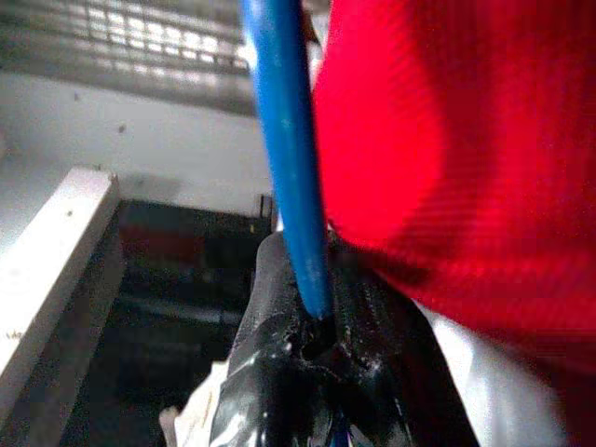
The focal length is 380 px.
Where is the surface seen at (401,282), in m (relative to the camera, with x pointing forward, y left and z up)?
(0.071, -0.020, -0.012)

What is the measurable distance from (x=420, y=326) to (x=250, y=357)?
1.15 inches

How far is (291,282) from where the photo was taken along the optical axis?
0.07m

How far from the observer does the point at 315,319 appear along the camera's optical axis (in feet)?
0.21

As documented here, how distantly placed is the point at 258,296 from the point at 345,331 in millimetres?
16

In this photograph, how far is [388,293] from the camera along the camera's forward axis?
67 mm

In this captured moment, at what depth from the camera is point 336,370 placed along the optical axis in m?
0.06

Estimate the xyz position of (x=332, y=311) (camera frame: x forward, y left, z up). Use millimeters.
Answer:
(64, -6, -16)

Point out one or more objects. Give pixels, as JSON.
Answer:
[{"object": "blue bar", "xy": [284, 158]}]

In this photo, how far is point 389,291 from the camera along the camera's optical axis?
6.8 cm

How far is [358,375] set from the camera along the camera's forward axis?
0.191 ft

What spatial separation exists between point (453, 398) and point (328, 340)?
21 millimetres

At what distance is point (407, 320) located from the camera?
6.4cm

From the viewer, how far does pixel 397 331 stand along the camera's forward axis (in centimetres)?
6.1
